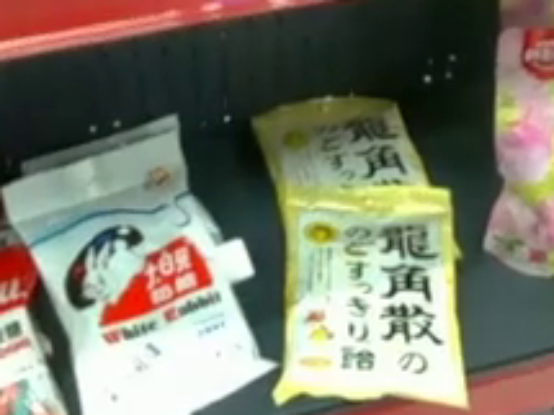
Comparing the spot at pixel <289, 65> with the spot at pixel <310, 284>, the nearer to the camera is the spot at pixel <310, 284>.
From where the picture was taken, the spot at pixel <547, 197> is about 61.3 centimeters away.
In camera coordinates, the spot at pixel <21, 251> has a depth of 61.8 centimeters.
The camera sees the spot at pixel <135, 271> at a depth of 60.8 centimeters.
